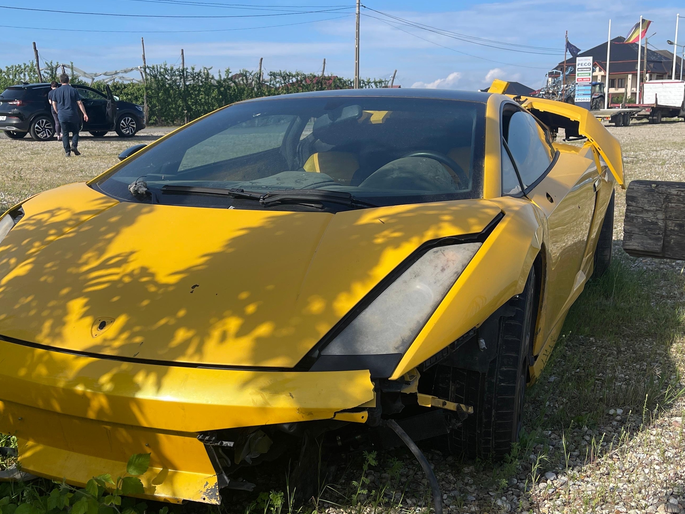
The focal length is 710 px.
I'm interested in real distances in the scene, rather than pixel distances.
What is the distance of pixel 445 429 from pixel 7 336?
1.37 meters

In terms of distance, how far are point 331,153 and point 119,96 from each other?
28.1 metres

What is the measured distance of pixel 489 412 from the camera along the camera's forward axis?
7.87 ft

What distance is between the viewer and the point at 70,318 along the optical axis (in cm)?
213

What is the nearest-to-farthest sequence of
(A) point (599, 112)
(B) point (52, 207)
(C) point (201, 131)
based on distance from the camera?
(B) point (52, 207)
(C) point (201, 131)
(A) point (599, 112)

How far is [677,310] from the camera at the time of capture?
4.62m

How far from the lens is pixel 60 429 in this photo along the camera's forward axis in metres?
2.05

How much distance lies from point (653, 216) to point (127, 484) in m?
1.78

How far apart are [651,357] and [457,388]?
1891 mm

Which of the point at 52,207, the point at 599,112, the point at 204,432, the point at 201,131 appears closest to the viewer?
the point at 204,432

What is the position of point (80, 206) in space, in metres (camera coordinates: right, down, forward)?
(-1.06, -0.20, 2.84)

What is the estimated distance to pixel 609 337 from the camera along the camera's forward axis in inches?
160

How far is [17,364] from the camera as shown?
2.03 m

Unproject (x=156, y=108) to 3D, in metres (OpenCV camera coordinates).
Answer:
(-7.73, -6.18, 29.19)

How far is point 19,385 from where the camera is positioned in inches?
78.5

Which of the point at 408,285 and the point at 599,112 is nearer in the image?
the point at 408,285

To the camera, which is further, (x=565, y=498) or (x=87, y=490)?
(x=565, y=498)

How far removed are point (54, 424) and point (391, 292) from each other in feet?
3.43

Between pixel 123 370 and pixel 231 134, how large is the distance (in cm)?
171

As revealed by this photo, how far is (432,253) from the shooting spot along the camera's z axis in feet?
7.30

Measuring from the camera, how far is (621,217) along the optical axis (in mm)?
7682

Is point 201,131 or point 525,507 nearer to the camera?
point 525,507

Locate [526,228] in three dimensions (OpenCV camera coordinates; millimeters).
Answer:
(638, -100, 2504)
